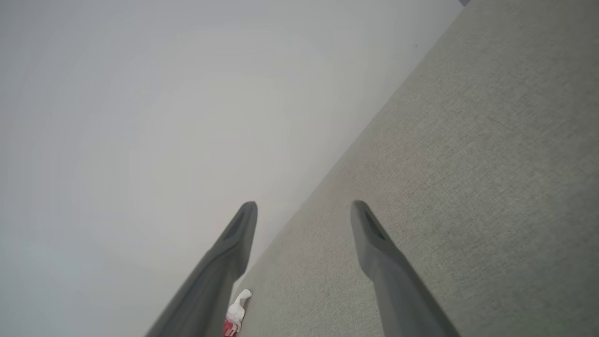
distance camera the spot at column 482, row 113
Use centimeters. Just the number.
18.9
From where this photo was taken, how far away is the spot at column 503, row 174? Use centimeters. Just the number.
15.4
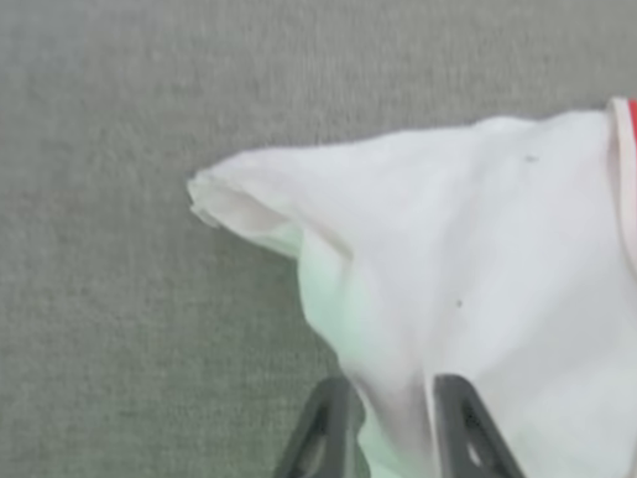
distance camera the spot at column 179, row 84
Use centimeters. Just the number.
20.6
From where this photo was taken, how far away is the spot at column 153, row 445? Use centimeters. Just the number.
15.7
